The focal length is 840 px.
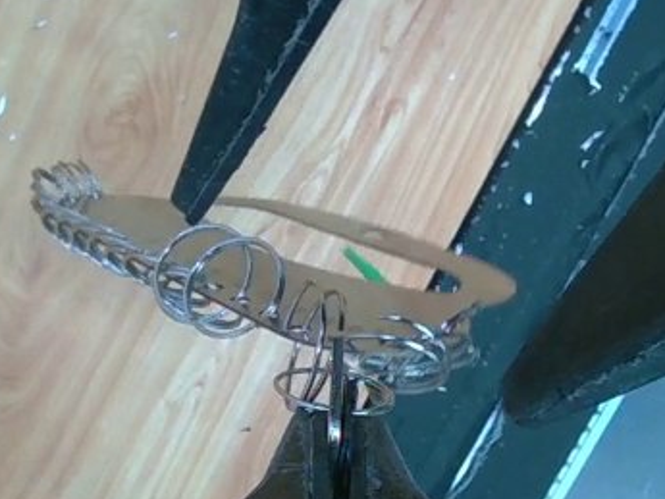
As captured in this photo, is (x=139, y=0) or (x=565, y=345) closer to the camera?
(x=565, y=345)

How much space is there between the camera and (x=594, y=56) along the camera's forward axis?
1.361ft

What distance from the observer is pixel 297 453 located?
11.8 centimetres

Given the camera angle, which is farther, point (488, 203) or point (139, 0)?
point (488, 203)

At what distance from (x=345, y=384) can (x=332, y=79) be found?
27.7cm

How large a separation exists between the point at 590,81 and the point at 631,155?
1.72 inches

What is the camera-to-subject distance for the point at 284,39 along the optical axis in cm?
10.7

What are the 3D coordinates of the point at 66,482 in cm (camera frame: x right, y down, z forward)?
(-12.9, 11.4, 39.8)

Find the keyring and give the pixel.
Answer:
[222, 276]

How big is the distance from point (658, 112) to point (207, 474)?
0.956ft

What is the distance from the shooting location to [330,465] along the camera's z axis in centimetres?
11.4

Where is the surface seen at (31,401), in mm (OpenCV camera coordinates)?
(-141, 72, 388)

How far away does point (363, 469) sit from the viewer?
0.364 feet

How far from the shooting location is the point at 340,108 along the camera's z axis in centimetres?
39.4

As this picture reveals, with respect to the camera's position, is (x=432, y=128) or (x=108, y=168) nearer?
(x=108, y=168)

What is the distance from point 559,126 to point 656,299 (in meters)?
0.308

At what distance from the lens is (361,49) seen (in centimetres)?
39.1

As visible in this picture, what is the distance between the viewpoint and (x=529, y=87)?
0.412 m
